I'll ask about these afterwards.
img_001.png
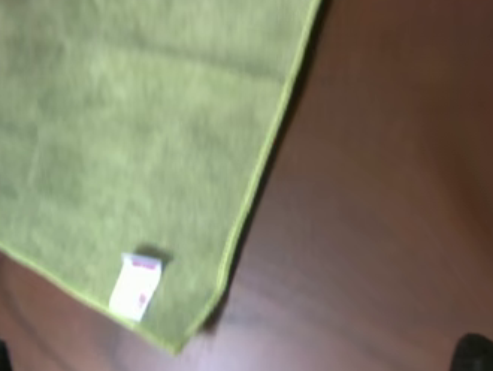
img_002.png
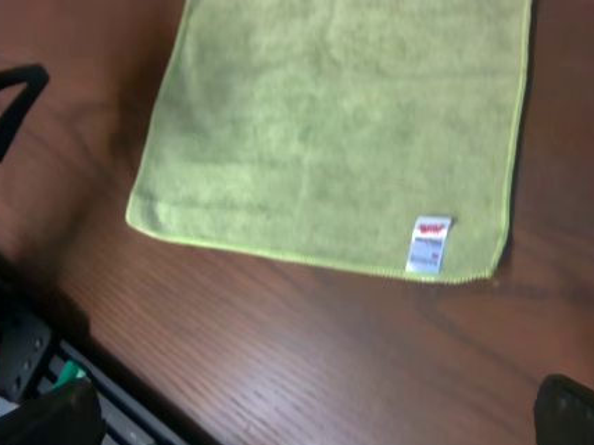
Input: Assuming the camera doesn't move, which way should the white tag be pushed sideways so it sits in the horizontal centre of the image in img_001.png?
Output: right
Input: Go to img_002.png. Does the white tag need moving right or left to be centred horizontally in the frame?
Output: left
